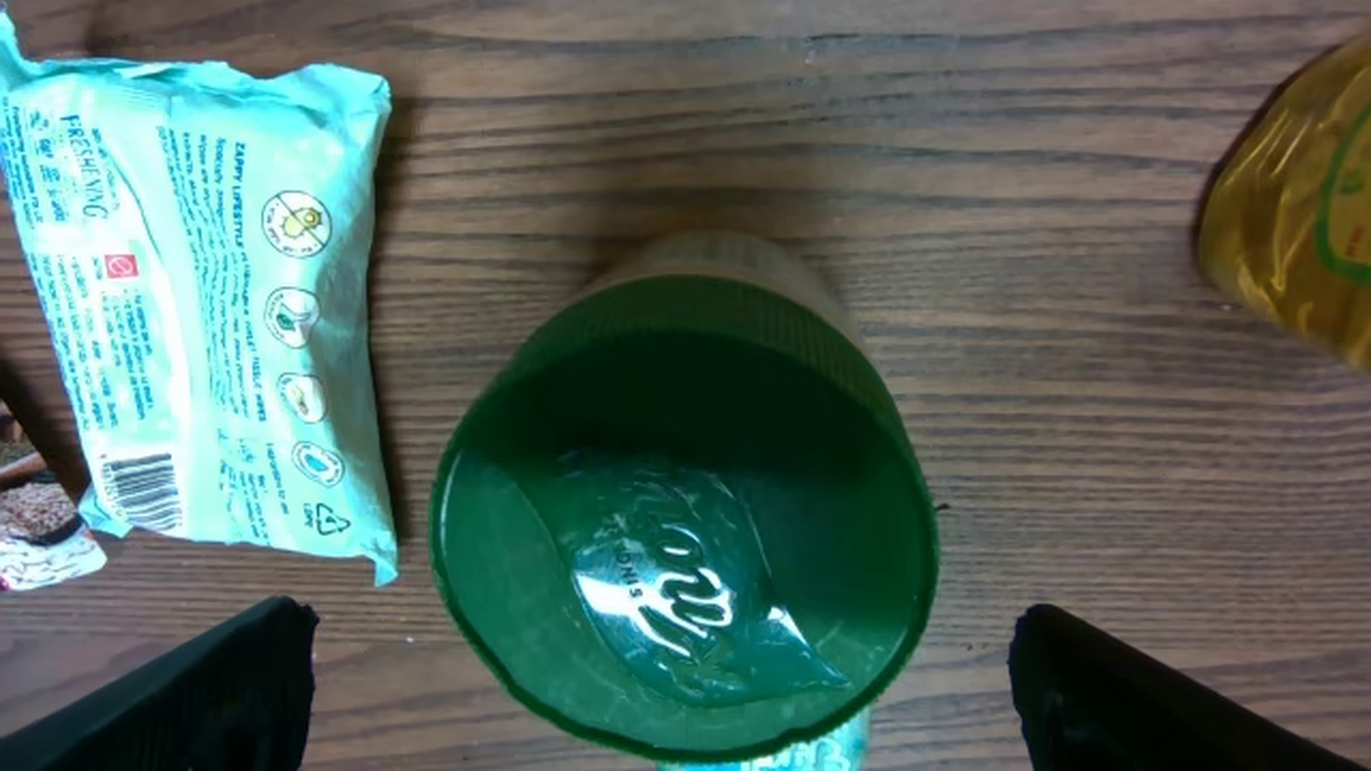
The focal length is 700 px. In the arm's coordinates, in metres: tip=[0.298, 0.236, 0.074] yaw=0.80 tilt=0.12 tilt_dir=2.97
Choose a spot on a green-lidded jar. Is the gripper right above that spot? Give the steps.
Green-lidded jar: pixel (682, 525)
Going straight down, the gripper lands at: (677, 636)
Gap right in the picture ≈ 0.001 m
Gap up in the picture ≈ 0.019 m
Picture right, in the arm's axes = (cos(yaw), sin(yaw)) = (cos(0.80), sin(0.80)) = (0.697, 0.717)
Picture up, in the arm's axes = (-sin(yaw), cos(yaw)) = (-0.717, 0.697)
Move = gap right × picture right + gap up × picture up = 0.001 × (0.697, 0.717) + 0.019 × (-0.717, 0.697) = (-0.013, 0.014) m
New position = tip + move = (0.298, 0.236) + (-0.013, 0.014) = (0.285, 0.250) m
Distance to move = √((-0.013)² + 0.014²) = 0.019 m
Lined up (within 0.02 m)? 0.019 < 0.02, so yes
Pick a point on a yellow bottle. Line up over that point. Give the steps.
Yellow bottle: pixel (1288, 213)
Going straight down, the gripper lands at: (677, 636)
Gap right in the picture ≈ 0.107 m
Gap up in the picture ≈ 0.054 m
Picture right, in the arm's axes = (cos(yaw), sin(yaw)) = (cos(0.80), sin(0.80)) = (0.697, 0.717)
Picture up, in the arm's axes = (-sin(yaw), cos(yaw)) = (-0.717, 0.697)
Move = gap right × picture right + gap up × picture up = 0.107 × (0.697, 0.717) + 0.054 × (-0.717, 0.697) = (0.036, 0.114) m
New position = tip + move = (0.298, 0.236) + (0.036, 0.114) = (0.334, 0.350) m
Distance to move = √(0.036² + 0.114²) = 0.120 m
Lined up already (within 0.02 m)? 0.120 ≥ 0.02, so no
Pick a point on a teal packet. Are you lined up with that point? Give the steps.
Teal packet: pixel (187, 168)
Going straight down, the gripper lands at: (677, 636)
Gap right in the picture ≈ -0.099 m
Gap up in the picture ≈ 0.060 m
Picture right, in the arm's axes = (cos(yaw), sin(yaw)) = (cos(0.80), sin(0.80)) = (0.697, 0.717)
Picture up, in the arm's axes = (-sin(yaw), cos(yaw)) = (-0.717, 0.697)
Move = gap right × picture right + gap up × picture up = -0.099 × (0.697, 0.717) + 0.060 × (-0.717, 0.697) = (-0.112, -0.029) m
New position = tip + move = (0.298, 0.236) + (-0.112, -0.029) = (0.186, 0.207) m
Distance to move = √((-0.112)² + (-0.029)²) = 0.116 m
Lined up (within 0.02 m)? 0.116 ≥ 0.02, so no
